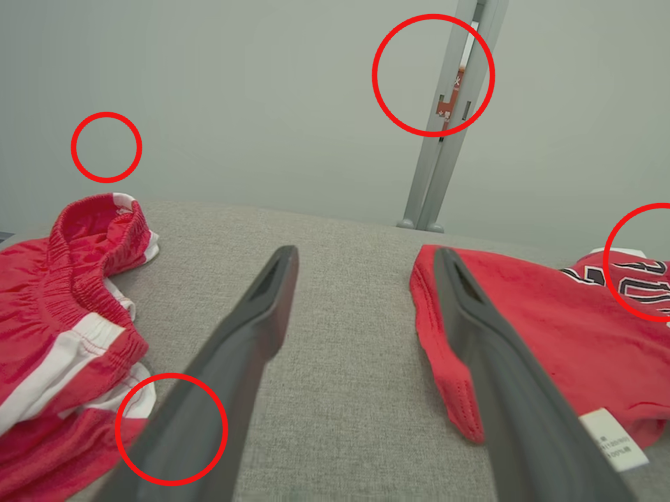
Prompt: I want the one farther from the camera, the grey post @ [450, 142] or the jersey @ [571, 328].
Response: The grey post, it's more distant.

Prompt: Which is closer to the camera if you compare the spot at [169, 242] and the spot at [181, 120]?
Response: The spot at [169, 242] sits closer.

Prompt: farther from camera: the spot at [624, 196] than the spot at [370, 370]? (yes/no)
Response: Yes

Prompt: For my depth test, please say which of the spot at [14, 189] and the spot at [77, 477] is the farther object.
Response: The spot at [14, 189] is the more distant one.

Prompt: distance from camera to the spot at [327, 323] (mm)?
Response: 259 mm.

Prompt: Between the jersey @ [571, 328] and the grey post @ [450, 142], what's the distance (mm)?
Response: Around 501 mm.

